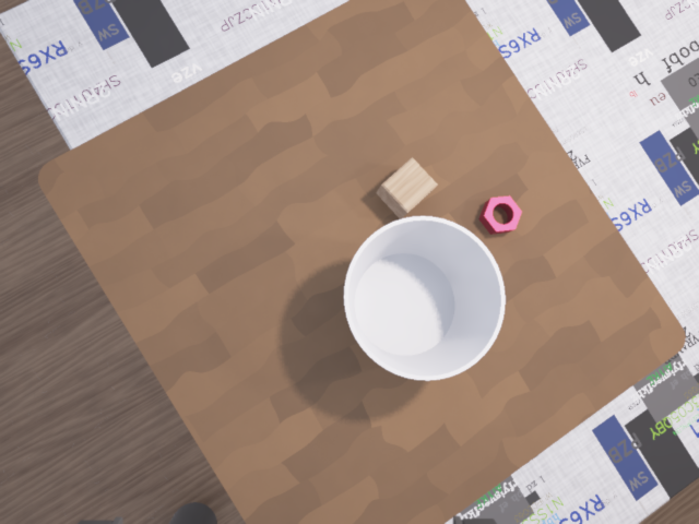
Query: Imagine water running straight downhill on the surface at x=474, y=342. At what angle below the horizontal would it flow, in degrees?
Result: 80
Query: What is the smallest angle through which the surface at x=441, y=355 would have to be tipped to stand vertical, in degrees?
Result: 11
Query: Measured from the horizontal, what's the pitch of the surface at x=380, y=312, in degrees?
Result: 0
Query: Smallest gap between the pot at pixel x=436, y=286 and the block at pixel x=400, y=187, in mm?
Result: 20
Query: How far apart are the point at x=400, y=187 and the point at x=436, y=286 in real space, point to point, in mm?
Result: 78
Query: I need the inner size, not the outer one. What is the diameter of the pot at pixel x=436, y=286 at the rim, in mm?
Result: 99
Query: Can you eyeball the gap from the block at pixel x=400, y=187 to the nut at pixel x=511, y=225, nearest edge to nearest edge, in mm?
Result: 43
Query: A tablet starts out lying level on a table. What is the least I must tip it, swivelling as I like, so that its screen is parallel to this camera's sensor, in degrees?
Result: 10
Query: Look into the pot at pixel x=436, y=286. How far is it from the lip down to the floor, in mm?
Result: 63
